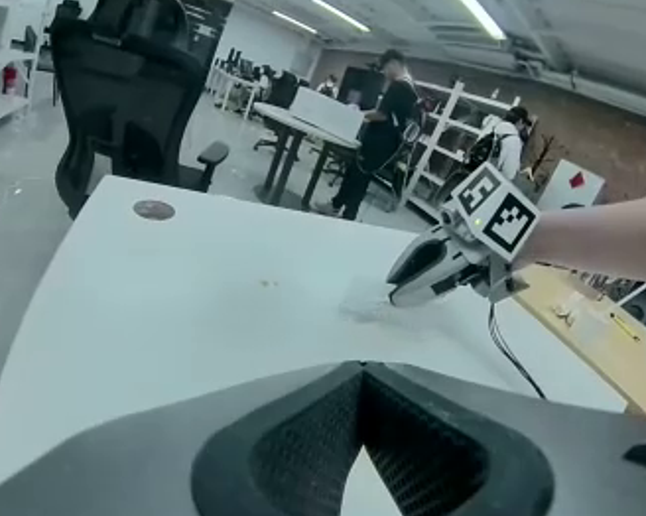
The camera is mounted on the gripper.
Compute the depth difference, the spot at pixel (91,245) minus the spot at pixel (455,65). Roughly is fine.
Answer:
-374 centimetres
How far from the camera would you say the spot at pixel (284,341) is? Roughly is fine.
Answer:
30 centimetres
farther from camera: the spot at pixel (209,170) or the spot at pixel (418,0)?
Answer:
The spot at pixel (418,0)
